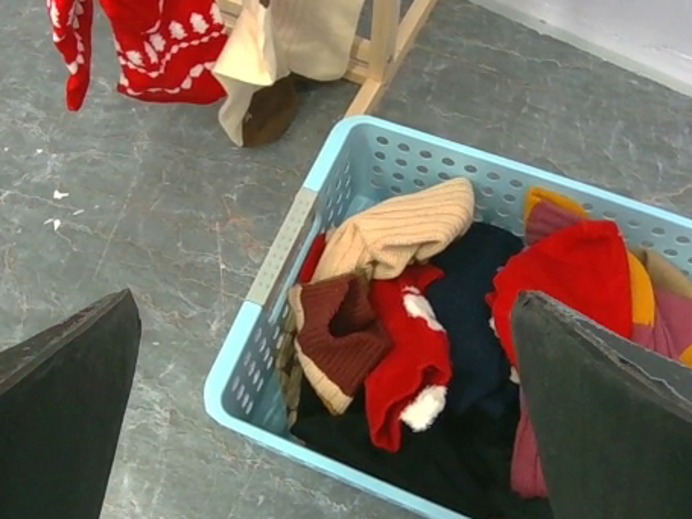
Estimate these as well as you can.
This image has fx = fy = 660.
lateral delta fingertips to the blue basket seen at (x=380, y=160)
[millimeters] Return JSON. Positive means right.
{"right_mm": 35}
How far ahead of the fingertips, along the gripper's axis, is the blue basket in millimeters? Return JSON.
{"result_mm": 234}
